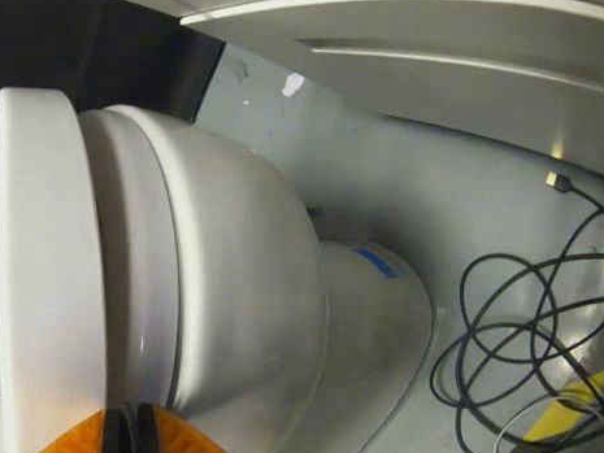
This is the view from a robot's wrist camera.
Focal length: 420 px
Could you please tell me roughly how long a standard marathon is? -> A standard marathon is about 42.2 kilometres long.
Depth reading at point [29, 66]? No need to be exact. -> 84 centimeters
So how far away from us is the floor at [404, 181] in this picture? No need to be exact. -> 64 centimeters
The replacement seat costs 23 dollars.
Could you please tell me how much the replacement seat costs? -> The replacement seat costs 23 dollars.
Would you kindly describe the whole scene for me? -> The photo shows a white toilet that appears turned on its side in the view, with a piece of blue tape near its base. A loosely coiled black cable lies on the grey floor beside it, near something yellow. Orange gripper fingers can be seen at the bottom edge.
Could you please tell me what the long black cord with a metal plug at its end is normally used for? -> It is normally used to connect electronic devices so they can carry data, signals or power.
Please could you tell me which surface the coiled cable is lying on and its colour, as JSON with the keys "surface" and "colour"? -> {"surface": "floor", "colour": "grey"}
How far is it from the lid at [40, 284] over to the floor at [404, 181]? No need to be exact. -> 59 centimeters
